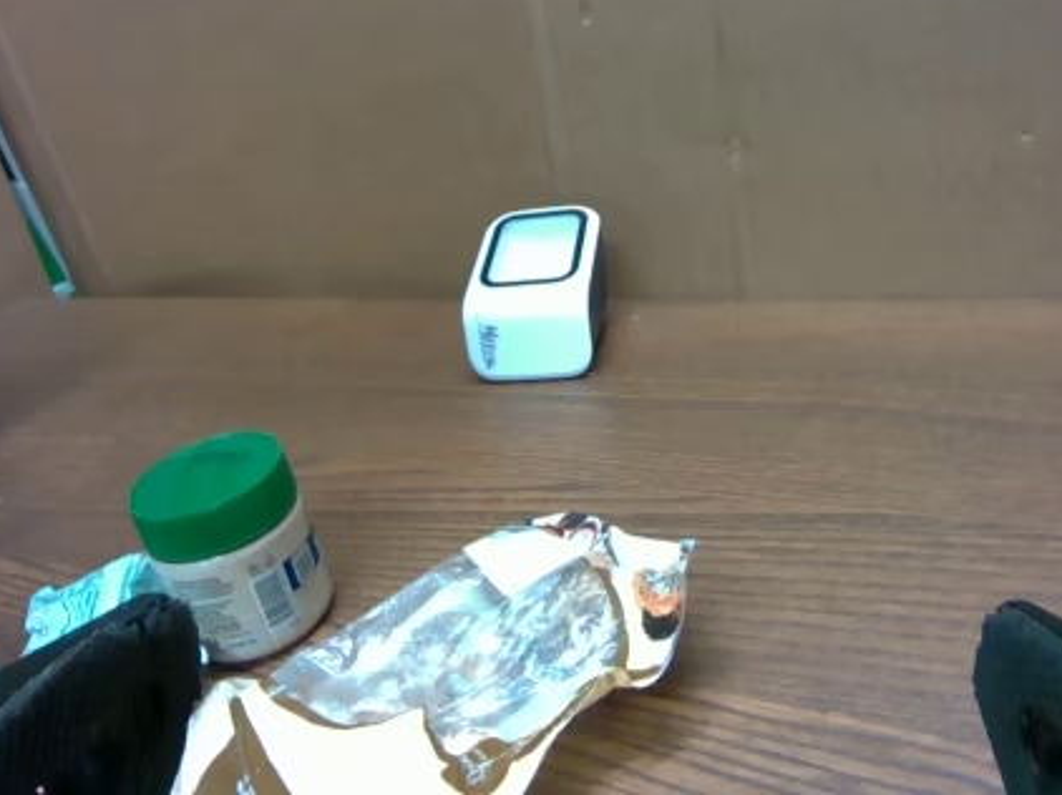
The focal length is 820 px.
Length of the green-lidded jar in centimetres?
Answer:
9.8cm.
Tell me: the white barcode scanner or the green-lidded jar, which is nearer the camera?
Answer:
The green-lidded jar.
